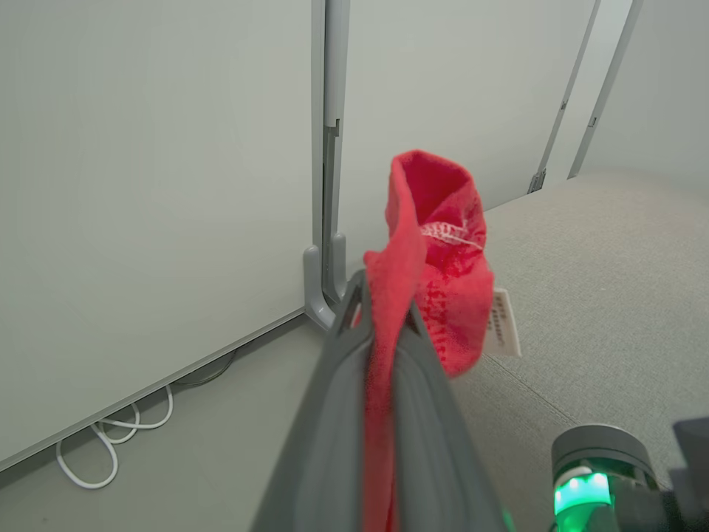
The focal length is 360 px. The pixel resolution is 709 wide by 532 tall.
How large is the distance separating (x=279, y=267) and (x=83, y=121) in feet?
1.33

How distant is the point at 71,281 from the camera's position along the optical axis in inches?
20.39

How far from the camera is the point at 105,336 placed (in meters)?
0.59

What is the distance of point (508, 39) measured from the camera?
87.4 cm

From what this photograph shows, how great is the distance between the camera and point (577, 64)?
117.2cm

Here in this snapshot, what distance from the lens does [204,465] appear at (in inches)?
25.54

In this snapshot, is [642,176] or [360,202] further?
[642,176]

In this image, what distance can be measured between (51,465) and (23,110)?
58.6 cm

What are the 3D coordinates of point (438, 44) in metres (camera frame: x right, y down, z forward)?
(0.179, -0.475, 0.740)

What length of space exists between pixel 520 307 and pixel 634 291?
7.42 inches

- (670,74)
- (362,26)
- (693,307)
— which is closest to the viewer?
(693,307)

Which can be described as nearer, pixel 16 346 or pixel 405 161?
pixel 405 161

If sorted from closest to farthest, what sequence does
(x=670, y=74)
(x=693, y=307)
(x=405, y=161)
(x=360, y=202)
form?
(x=405, y=161)
(x=693, y=307)
(x=360, y=202)
(x=670, y=74)

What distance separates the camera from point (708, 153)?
963 mm

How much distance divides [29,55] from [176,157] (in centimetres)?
18.5

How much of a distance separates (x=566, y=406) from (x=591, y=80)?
50.75 inches

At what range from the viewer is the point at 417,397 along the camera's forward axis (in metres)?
0.07

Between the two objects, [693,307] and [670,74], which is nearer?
[693,307]

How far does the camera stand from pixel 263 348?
0.87 meters

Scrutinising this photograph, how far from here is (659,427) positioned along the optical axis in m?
0.33

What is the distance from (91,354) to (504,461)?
2.020 feet

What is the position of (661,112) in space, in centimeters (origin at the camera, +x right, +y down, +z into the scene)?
(97.5, -48.9, 102.6)

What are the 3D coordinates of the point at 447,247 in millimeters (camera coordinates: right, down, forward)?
(28, -5, 107)
